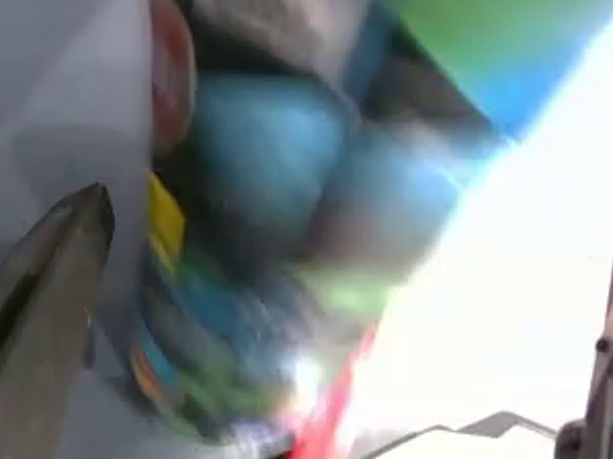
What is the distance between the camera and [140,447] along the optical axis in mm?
209

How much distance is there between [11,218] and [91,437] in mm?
83

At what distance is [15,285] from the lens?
9.9cm

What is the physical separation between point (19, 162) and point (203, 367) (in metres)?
0.130

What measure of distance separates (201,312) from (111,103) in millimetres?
146

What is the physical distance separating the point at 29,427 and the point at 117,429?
12.4 centimetres

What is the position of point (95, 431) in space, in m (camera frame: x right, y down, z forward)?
(-0.065, 0.063, 0.209)

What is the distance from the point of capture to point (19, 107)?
0.856 ft

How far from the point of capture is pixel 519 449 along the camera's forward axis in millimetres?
1063

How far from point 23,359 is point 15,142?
18.3cm

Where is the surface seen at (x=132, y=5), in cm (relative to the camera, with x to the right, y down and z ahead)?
(-7.6, -9.8, 29.8)

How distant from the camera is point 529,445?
107.1 cm

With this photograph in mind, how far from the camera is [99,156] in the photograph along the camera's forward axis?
0.842 feet

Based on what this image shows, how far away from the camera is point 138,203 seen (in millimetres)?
251

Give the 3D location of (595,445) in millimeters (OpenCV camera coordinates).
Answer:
(175, 131, 398)

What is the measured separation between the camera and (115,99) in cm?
27.1

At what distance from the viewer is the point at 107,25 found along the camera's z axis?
0.289m
